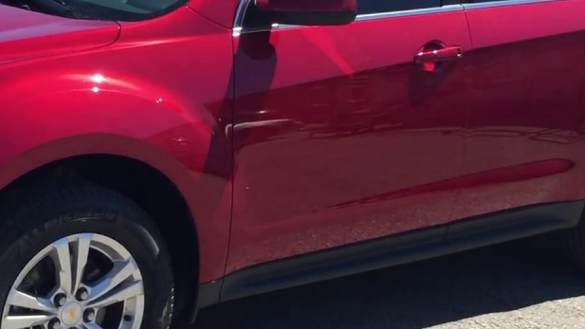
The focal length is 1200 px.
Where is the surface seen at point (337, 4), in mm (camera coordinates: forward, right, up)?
(3944, 145, 525)

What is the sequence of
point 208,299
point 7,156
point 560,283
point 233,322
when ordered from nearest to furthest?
point 7,156 → point 208,299 → point 233,322 → point 560,283

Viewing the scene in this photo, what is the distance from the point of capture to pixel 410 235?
15.3 feet

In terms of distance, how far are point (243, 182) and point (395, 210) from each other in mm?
801

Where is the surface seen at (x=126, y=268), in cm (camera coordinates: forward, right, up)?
(371, -52, -33)

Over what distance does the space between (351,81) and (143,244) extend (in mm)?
1007

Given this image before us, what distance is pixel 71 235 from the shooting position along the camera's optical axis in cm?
353

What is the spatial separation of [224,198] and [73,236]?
0.58m

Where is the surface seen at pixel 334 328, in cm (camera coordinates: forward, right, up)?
(486, 16, -66)

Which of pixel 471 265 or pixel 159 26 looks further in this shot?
pixel 471 265

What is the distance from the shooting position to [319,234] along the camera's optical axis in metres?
4.29

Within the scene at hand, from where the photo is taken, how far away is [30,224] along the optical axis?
3416 millimetres

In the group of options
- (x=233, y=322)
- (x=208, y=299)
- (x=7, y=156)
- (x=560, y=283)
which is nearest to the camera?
(x=7, y=156)

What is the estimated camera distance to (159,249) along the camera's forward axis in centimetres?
379

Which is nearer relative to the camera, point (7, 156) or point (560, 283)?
point (7, 156)

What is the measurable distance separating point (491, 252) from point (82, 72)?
319 cm

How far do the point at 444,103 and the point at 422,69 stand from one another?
0.17 metres

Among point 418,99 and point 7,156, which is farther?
point 418,99

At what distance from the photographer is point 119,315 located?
3.77 metres

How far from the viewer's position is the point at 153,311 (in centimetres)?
382

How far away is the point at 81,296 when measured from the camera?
11.9ft

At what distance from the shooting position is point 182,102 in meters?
3.77

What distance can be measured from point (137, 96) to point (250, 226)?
0.65 metres
